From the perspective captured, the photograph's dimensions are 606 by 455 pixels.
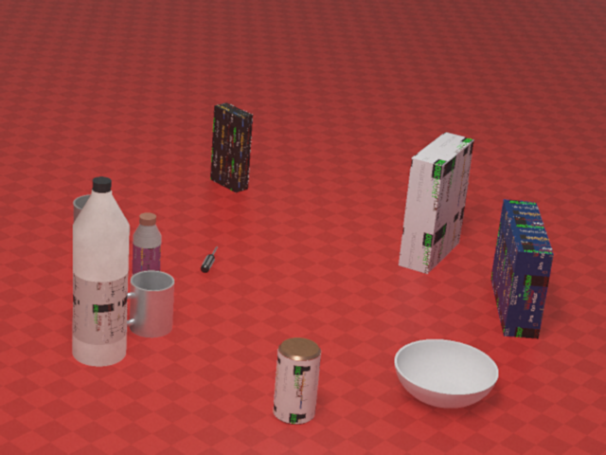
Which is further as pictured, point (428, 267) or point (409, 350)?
point (428, 267)

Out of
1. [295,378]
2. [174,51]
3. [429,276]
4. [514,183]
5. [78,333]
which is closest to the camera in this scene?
[295,378]

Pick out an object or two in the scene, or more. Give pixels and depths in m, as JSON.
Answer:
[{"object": "box", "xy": [436, 202], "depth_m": 2.425}, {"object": "can", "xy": [296, 380], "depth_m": 1.945}]

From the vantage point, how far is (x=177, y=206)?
2.682 meters

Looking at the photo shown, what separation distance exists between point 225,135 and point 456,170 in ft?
1.768

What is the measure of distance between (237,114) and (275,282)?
1.530ft

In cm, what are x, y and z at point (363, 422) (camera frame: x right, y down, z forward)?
(9.4, 30.4, 200.5)

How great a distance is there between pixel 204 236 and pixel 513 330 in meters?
0.656

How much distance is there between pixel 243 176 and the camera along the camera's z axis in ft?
9.069

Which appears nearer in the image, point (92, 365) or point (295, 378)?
point (295, 378)

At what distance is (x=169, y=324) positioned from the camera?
220.1 centimetres

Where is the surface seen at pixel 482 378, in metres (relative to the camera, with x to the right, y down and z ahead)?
(0.295, 0.248, 2.106)

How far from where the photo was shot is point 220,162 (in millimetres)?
2779

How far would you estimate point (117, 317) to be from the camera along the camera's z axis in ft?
6.787

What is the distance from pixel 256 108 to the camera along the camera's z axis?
325.8cm

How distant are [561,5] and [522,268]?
2428 millimetres

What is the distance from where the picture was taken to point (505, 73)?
3.691m

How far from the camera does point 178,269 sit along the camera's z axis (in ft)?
7.946
